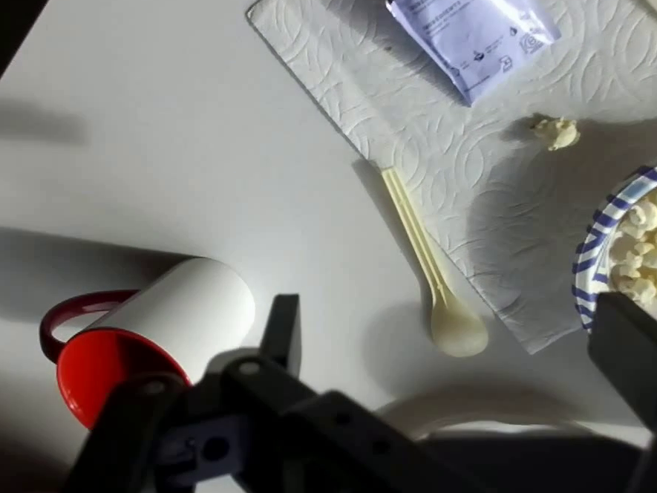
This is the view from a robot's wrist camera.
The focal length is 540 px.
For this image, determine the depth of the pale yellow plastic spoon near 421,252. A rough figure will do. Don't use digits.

three hundred fifty-two millimetres

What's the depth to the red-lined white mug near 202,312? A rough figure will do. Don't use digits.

three hundred forty-eight millimetres

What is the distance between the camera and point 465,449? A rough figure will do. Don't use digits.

ninety-two millimetres

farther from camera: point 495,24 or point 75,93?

point 75,93

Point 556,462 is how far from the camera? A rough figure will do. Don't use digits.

eighty-eight millimetres

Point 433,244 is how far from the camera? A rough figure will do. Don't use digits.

three hundred fifty-three millimetres

